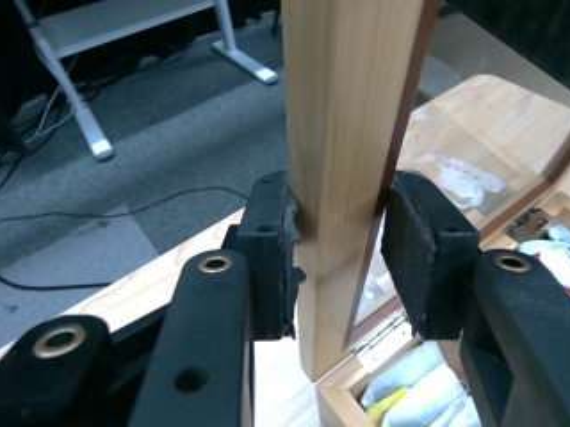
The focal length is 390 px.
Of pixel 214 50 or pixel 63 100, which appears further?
pixel 214 50

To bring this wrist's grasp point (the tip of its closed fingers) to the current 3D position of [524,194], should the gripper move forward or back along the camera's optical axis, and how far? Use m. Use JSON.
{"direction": "forward", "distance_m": 0.151}

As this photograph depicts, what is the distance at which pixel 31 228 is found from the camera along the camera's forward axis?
132.4 cm

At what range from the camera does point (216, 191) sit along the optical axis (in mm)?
1357

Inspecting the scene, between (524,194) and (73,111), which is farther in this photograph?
(73,111)

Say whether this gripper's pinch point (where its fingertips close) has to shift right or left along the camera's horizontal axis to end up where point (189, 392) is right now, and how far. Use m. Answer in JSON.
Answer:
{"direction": "left", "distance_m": 0.032}

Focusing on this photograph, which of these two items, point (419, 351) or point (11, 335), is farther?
point (11, 335)

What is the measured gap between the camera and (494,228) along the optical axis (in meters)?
0.254

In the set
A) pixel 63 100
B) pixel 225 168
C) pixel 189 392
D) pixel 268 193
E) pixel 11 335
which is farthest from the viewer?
pixel 63 100

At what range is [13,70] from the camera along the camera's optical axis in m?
1.702

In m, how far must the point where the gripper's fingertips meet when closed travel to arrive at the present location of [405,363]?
0.149

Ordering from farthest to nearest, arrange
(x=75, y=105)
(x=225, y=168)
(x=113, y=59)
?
(x=113, y=59) → (x=75, y=105) → (x=225, y=168)

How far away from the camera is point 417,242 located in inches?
3.33

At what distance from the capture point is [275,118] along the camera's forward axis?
160.5 centimetres

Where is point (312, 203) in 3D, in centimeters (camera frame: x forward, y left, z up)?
(9.4, -0.7, 0.2)

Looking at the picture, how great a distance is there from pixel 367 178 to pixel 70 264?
1.312 metres

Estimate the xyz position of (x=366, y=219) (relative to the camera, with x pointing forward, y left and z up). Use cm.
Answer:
(10.4, -2.2, -0.2)

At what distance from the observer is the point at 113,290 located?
0.343m

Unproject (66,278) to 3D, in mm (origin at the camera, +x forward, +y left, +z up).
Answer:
(1179, 641, -192)

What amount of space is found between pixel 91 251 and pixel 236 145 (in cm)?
62.6

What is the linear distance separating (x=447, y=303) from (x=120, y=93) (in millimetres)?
2016

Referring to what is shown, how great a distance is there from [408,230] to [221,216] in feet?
3.990

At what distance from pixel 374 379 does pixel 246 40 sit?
2.161 m

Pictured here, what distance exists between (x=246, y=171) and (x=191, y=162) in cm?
22.0

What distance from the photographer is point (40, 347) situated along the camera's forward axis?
0.058 metres

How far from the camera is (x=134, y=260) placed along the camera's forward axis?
1.198 meters

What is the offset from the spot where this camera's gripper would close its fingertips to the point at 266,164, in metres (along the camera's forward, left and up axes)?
(1.315, 0.084, 0.186)
